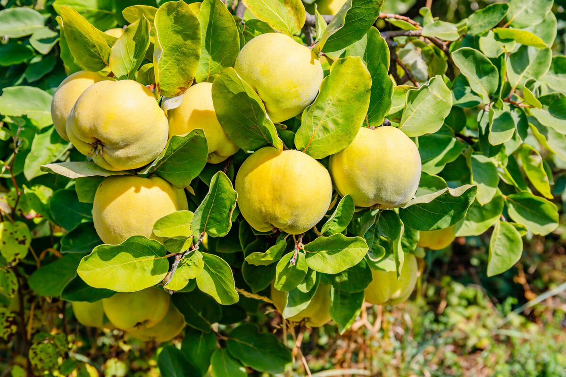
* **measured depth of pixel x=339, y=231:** 60.9 centimeters.
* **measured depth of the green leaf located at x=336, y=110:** 59.5 centimeters.
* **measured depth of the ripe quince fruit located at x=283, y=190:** 57.7 centimeters.
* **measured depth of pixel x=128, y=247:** 58.1 centimeters.
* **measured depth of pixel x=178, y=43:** 59.3 centimeters.
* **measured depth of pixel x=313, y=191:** 58.2 centimeters.
